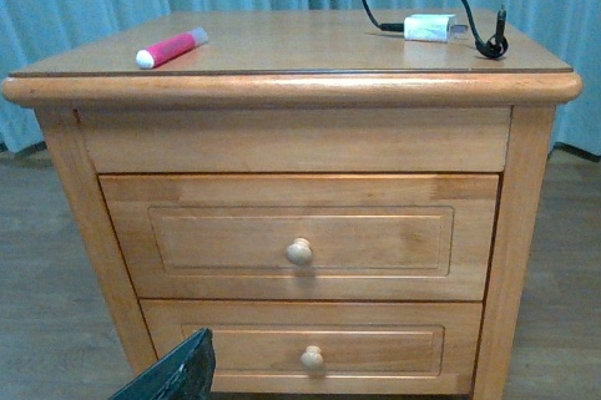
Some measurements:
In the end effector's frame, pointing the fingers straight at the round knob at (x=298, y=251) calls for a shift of 7cm left and 18cm down.
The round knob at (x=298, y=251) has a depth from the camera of 47cm.
